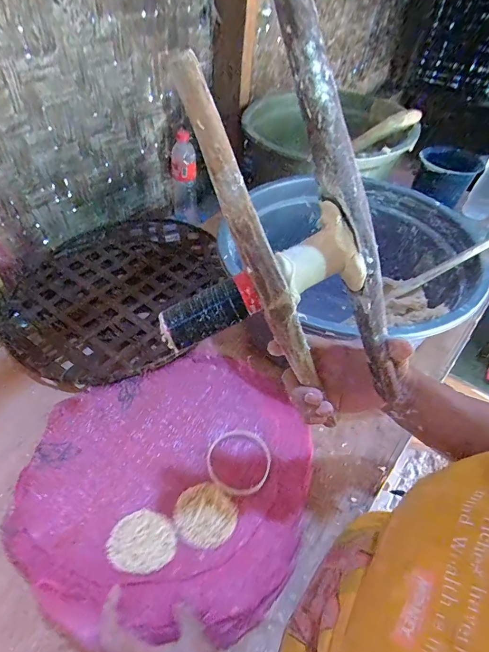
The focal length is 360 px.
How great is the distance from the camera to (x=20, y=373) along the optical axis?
1.943 feet

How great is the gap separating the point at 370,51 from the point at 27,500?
2.020 metres

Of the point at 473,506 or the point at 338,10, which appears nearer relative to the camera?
the point at 473,506

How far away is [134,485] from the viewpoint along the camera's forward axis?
0.470 m

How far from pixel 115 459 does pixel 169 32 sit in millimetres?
935

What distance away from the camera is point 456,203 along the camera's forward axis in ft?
3.272

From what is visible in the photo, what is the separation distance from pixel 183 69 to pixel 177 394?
447 mm

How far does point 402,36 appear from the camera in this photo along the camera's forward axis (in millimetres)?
1745

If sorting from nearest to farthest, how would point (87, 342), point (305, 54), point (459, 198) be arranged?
point (305, 54), point (87, 342), point (459, 198)

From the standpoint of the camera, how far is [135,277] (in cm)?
78.5

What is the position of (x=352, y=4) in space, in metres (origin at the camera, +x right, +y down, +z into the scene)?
(0.366, -1.097, 1.381)

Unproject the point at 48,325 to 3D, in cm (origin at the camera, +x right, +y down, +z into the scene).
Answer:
(-38.3, 0.2, 67.7)

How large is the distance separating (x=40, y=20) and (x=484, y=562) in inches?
37.44

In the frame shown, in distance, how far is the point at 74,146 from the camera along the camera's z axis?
80.0cm

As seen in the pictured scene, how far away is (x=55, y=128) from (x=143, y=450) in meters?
0.675

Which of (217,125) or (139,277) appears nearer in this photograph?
(217,125)

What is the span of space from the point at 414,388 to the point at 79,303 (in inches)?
24.14

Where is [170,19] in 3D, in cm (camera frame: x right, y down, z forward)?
(-17.1, -67.4, 85.9)

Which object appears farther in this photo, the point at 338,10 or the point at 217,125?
the point at 338,10

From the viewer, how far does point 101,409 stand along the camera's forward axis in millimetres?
546

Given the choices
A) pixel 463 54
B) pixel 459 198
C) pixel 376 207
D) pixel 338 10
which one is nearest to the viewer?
pixel 376 207

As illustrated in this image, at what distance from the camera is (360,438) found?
555 millimetres

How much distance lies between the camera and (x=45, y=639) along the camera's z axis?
0.353 meters
